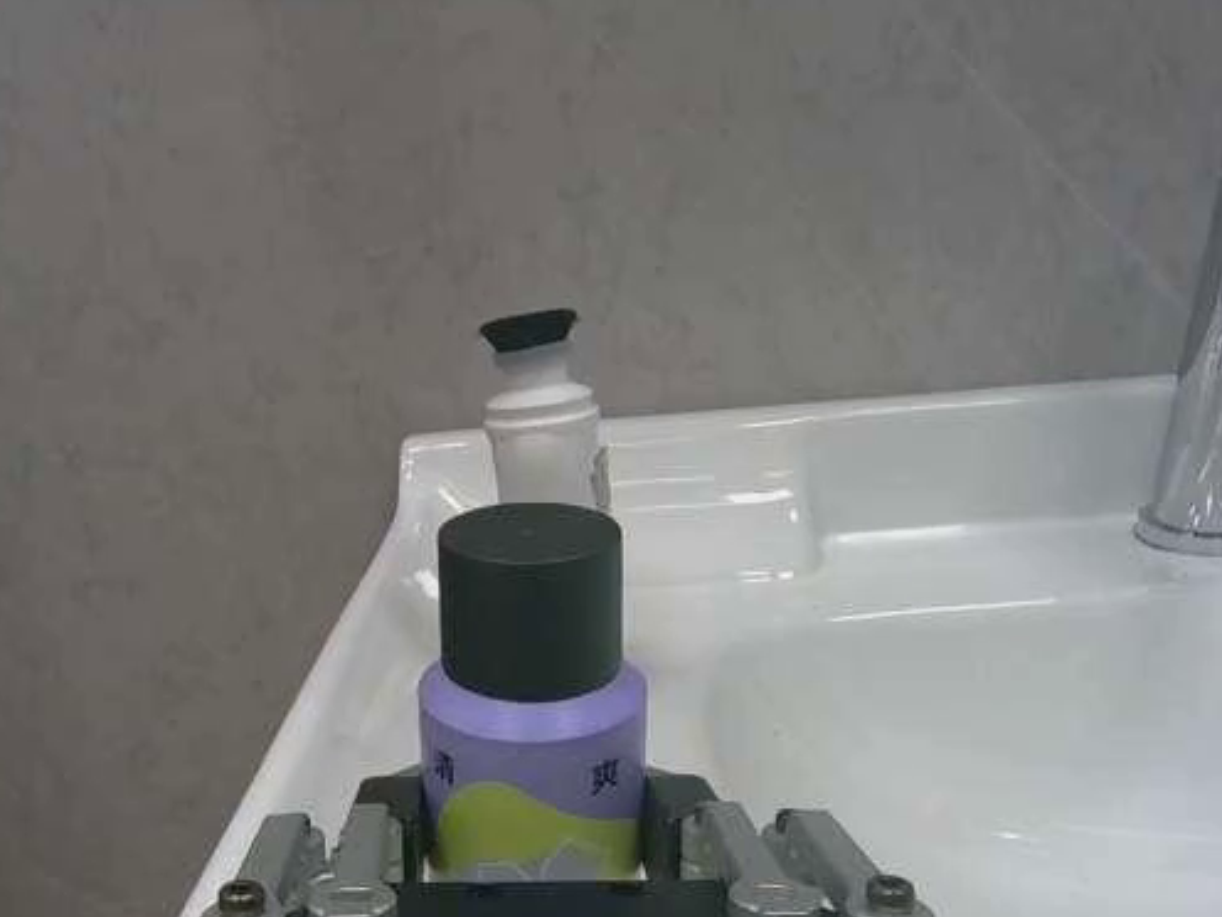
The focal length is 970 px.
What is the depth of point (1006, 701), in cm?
42.6
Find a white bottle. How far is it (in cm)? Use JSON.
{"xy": [540, 420], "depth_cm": 31.6}
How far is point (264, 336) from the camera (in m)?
0.526
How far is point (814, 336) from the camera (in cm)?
50.5
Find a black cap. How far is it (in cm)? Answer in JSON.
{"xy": [530, 573], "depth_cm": 17.0}
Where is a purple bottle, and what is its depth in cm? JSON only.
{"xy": [530, 698], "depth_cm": 17.6}
